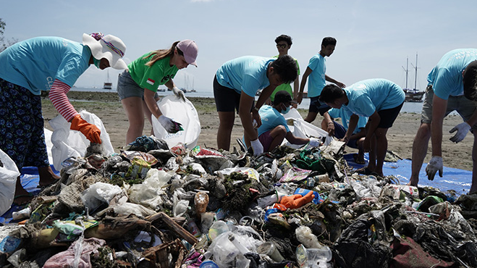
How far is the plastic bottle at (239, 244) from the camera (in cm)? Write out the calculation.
Opposite edges: (229, 235), (247, 253)
Physical size ≈ 14.3 cm
Size in the image = sqrt((247 - 229)^2 + (253 - 235)^2) = 25 px
Focal length ≈ 320 px
Distance from the camera = focal length * physical size / size in the image = 320 * 14.3 / 25 = 183.0 cm
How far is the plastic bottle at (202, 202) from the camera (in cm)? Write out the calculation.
Opposite edges: (200, 190), (200, 214)
Physical size ≈ 15.9 cm
Size in the image = 214 - 190 = 24 px
Distance from the camera = focal length * physical size / size in the image = 320 * 15.9 / 24 = 212.0 cm
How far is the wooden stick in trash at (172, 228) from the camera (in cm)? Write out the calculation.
Opposite edges: (148, 216), (197, 242)
Physical size ≈ 34.3 cm
Size in the image = sqrt((197 - 148)^2 + (242 - 216)^2) = 55 px
Distance from the camera = focal length * physical size / size in the image = 320 * 34.3 / 55 = 199.6 cm
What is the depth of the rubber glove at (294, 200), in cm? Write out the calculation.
Opposite edges: (274, 205), (314, 197)
Physical size ≈ 28.9 cm
Size in the image = sqrt((314 - 274)^2 + (205 - 197)^2) = 41 px
Distance from the camera = focal length * physical size / size in the image = 320 * 28.9 / 41 = 225.6 cm
